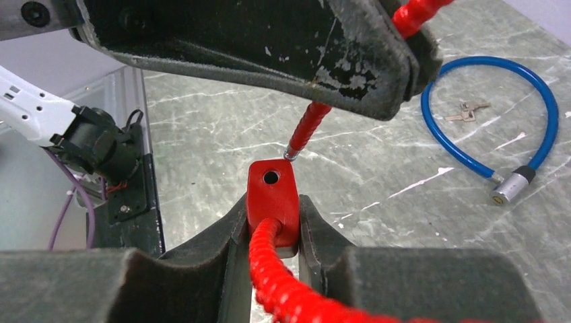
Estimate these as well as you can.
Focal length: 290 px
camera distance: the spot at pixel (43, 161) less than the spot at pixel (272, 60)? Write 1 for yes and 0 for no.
0

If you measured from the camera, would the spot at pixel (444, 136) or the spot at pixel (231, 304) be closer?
spot at pixel (231, 304)

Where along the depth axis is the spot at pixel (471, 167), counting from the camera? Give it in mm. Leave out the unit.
393

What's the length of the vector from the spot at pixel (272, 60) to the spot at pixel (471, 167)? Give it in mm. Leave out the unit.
411

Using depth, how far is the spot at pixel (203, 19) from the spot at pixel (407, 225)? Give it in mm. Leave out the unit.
377

